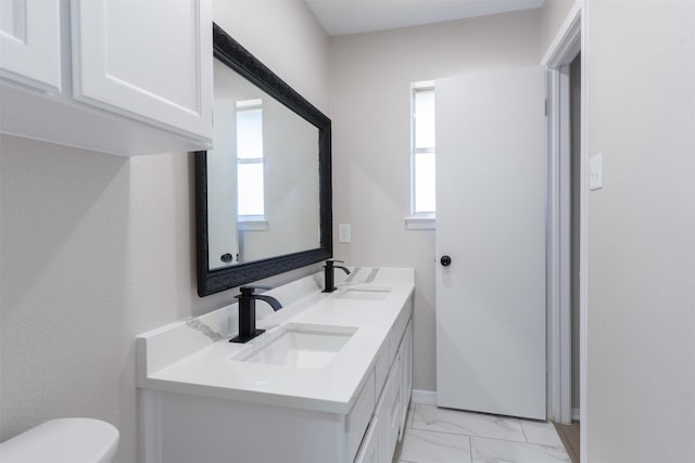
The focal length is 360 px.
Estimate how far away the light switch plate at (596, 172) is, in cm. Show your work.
Edge pixels: (595, 154), (595, 190)
Physical size ≈ 14.0 cm
Apparent size = 190 - 154 = 36 px
Distance = focal length · physical size / apparent size = 360 · 14.0 / 36 = 140.0 cm
